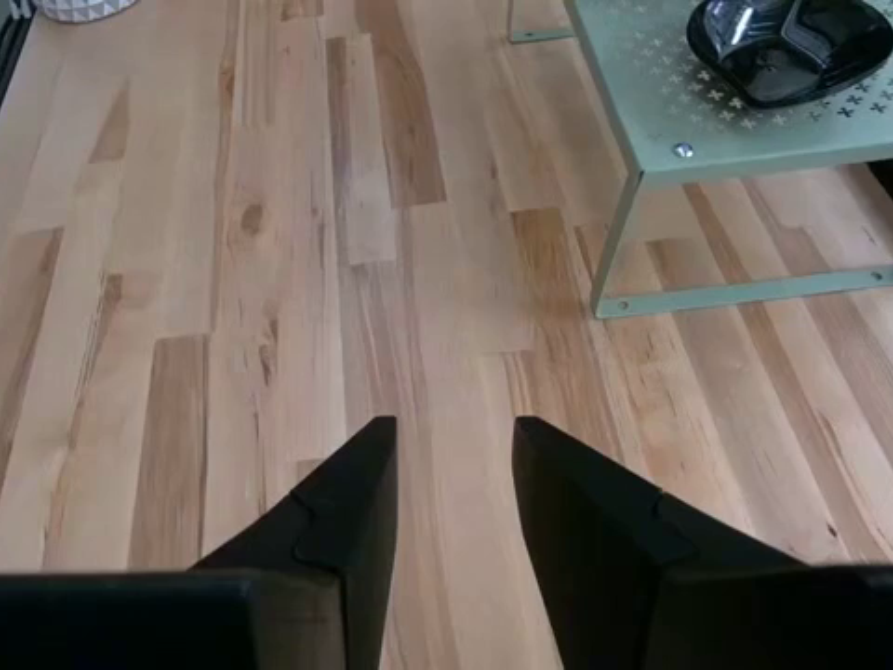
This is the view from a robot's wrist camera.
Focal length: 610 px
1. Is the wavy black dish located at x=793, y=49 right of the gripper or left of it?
right
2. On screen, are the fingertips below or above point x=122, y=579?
above
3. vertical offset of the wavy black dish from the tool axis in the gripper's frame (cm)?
up by 8.3
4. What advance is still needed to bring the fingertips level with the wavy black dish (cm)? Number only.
22.2
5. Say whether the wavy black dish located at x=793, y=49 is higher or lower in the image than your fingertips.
higher
